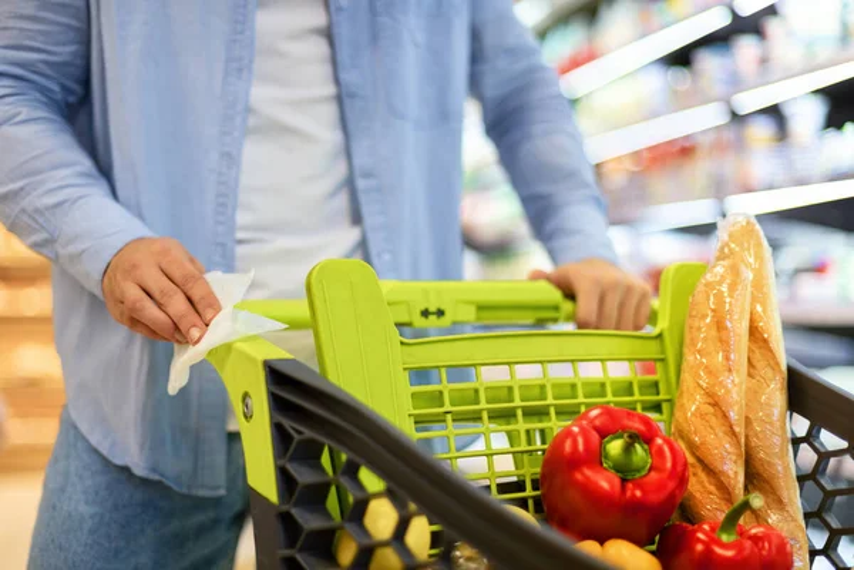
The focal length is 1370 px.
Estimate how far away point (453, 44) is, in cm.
141.1
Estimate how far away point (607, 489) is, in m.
1.080
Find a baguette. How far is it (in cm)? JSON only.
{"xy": [715, 391], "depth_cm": 114.3}
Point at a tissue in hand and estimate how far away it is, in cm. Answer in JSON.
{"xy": [221, 325], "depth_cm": 105.8}
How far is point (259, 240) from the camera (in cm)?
130.3
